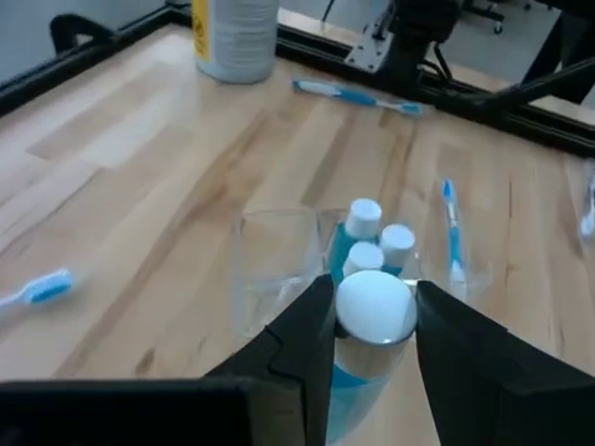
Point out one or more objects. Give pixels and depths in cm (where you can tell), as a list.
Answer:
- clear plastic pouch [274,253]
- white cap [373,307]: 9.9 cm

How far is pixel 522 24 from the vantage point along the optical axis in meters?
3.373

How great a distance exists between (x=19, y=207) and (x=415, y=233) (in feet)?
1.184

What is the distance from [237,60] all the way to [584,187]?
1.592 feet

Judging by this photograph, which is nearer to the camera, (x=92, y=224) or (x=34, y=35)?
(x=92, y=224)

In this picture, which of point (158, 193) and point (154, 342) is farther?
point (158, 193)

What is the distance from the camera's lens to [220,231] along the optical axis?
1.226 feet

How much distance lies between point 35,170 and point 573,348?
1.695 ft

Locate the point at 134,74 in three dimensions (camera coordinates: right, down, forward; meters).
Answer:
(-0.205, -0.188, 0.530)

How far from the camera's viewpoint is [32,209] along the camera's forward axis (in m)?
0.365

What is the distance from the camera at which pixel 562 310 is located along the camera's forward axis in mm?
356

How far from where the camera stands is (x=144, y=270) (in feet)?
1.106

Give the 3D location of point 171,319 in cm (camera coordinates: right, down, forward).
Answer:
(-9.4, 7.2, 31.1)

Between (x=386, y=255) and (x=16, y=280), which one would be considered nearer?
(x=386, y=255)

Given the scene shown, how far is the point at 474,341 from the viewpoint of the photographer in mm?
68

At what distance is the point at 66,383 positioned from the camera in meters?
0.038

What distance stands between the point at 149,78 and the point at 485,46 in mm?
3116

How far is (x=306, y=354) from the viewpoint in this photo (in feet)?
0.216
